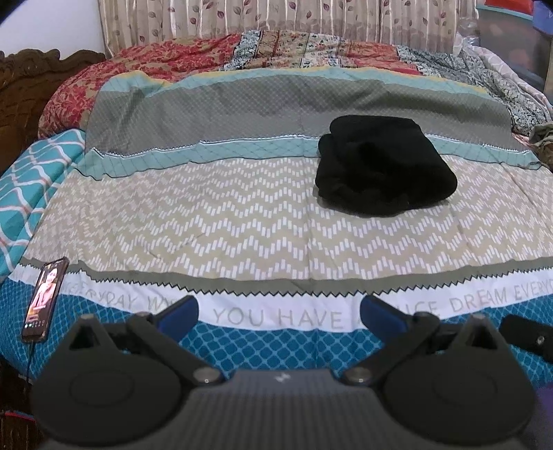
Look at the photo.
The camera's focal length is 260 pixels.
Operator: In this picture, how far from the camera is the bundled black pants at (381, 166)?
Robot: That's 0.308 m.
Operator: I want to know how far the spot at (439, 258) is from the camera.
Robot: Roughly 0.271 m.
Operator: Which of the spot at (252, 91) and the spot at (176, 316) is the camera farther from?
Robot: The spot at (252, 91) lies farther out.
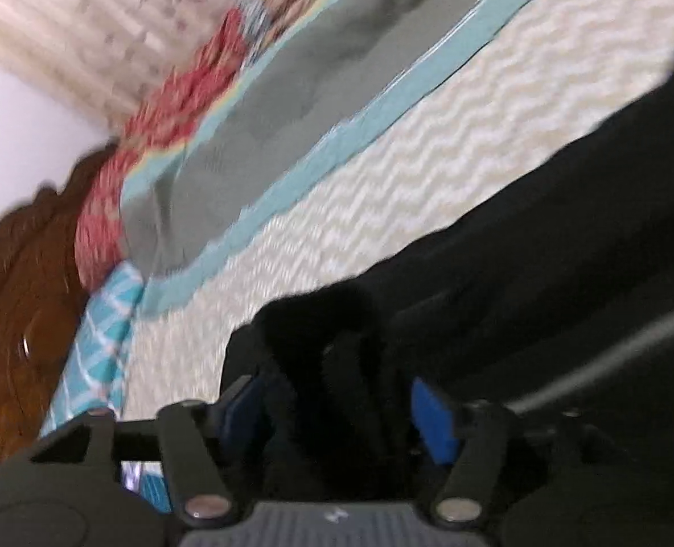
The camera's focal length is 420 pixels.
Operator: In this picture, how far from the camera is the carved wooden headboard at (0, 346)?
Robot: That's 0.876 m.
Operator: I want to know how far the spot at (325, 243) is from the camera.
Robot: Roughly 0.378 m.
Operator: Which of the spot at (146, 402) and the spot at (35, 275) is the camera farther from?
Robot: The spot at (35, 275) lies farther out.
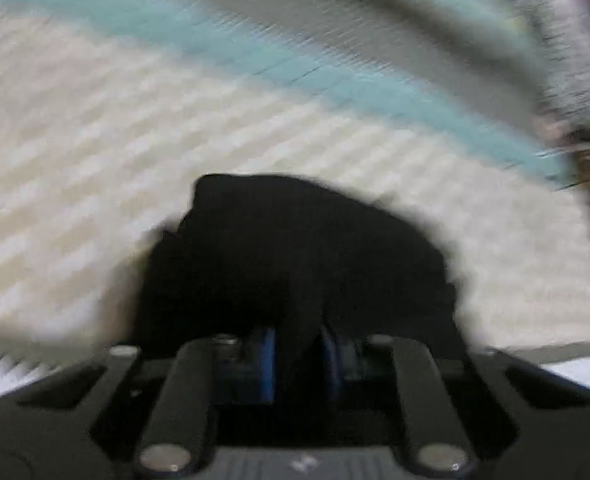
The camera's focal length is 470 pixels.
Operator: In this picture, how far from the camera is the spot at (134, 223)?
Robot: That's 0.278 m.
Operator: I want to know how far the spot at (86, 56) is from the camera.
Robot: Roughly 0.326 m.
Operator: Which of the spot at (569, 57) and the spot at (106, 362) is the camera farther from?
Robot: The spot at (569, 57) lies farther out.
